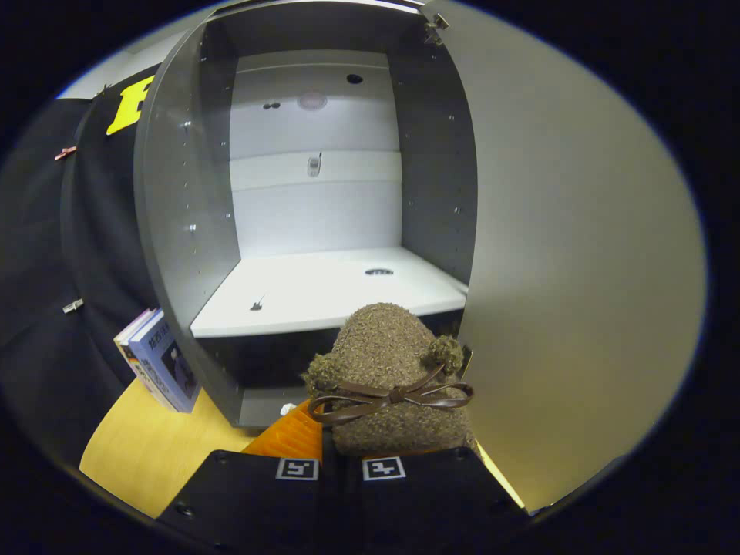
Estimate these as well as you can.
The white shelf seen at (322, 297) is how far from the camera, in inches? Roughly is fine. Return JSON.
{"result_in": 11}
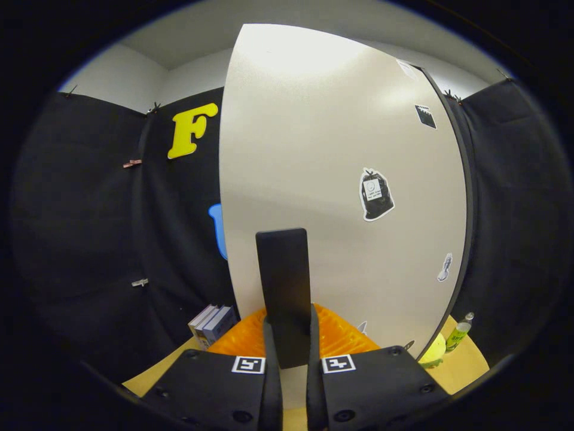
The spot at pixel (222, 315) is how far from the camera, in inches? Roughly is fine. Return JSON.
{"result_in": 18}
